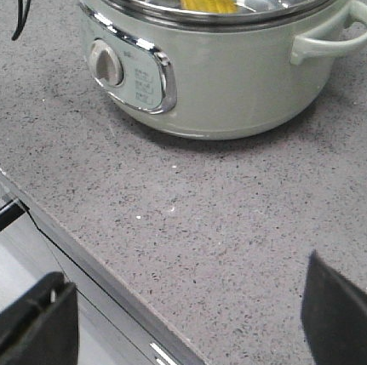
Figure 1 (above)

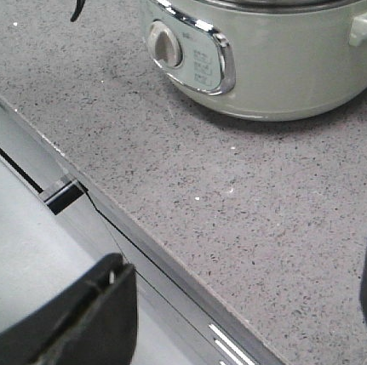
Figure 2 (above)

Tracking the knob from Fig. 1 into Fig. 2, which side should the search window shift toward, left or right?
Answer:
Right
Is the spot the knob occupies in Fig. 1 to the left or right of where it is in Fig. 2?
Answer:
Left
